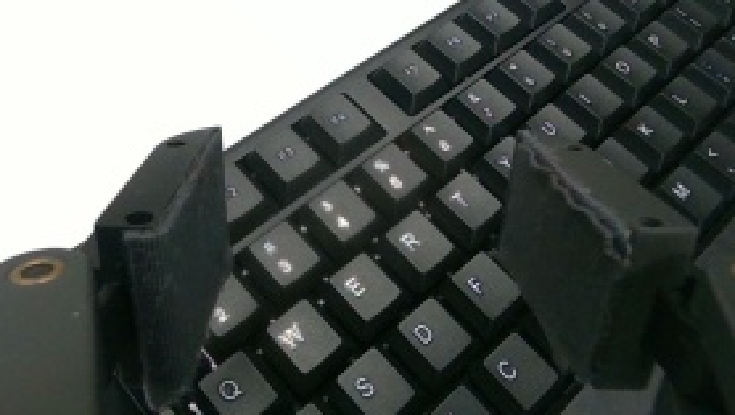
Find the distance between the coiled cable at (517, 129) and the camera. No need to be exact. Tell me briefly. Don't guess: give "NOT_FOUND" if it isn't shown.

NOT_FOUND

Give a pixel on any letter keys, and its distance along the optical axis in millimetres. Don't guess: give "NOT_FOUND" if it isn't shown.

(419, 244), 145 millimetres

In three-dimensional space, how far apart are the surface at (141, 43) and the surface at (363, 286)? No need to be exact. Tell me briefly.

The surface at (363, 286) lies at a distance from the surface at (141, 43) of about 122 millimetres.

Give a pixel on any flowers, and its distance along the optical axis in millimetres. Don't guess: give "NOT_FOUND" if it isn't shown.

NOT_FOUND

